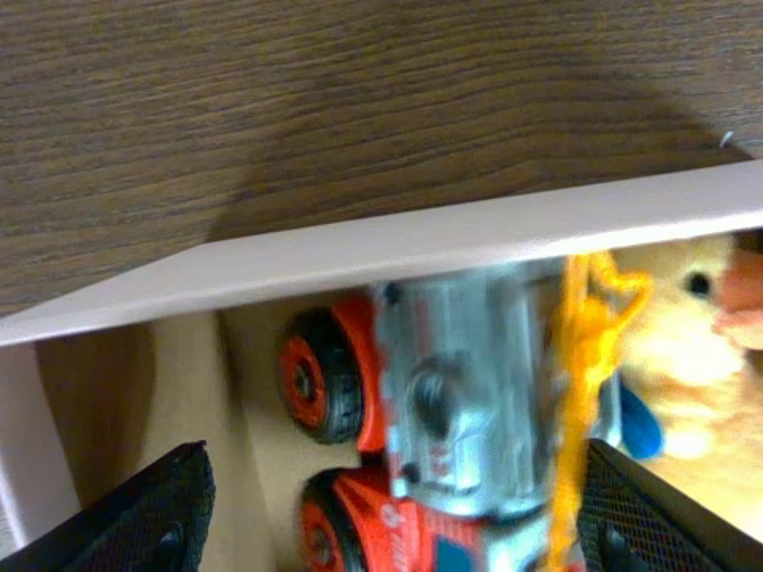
Euclidean distance, fingertips → the toy truck, in mm? No need to be exact.

32 millimeters.

i need the depth for the yellow duck plush
Give it in mm. No need to be exact.

127 millimeters.

Are you pointing at the yellow duck plush closely enough that the miss is under 40 millimeters? Write 1 for yes and 0 for no.

0

